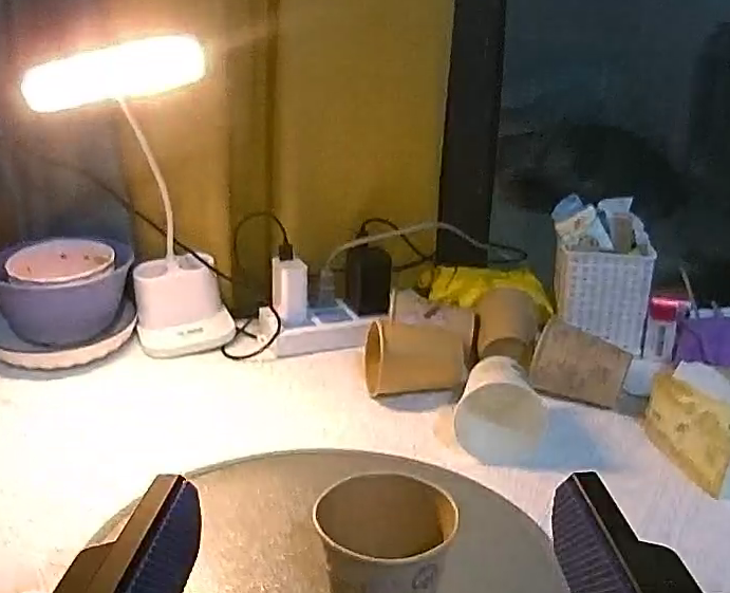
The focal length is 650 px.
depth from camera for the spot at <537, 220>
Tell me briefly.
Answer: Looks like 0.847 meters.
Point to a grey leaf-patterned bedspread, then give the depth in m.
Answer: I can't see the grey leaf-patterned bedspread here.
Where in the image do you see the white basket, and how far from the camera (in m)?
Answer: <604, 283>, 0.632 meters
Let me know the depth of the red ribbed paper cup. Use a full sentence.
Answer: I'd need a view that shows the red ribbed paper cup, and this one doesn't.
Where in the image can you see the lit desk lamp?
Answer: <115, 72>
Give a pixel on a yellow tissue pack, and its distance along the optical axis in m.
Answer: <718, 421>, 0.436 meters
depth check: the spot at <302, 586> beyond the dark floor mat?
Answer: I don't see a dark floor mat.
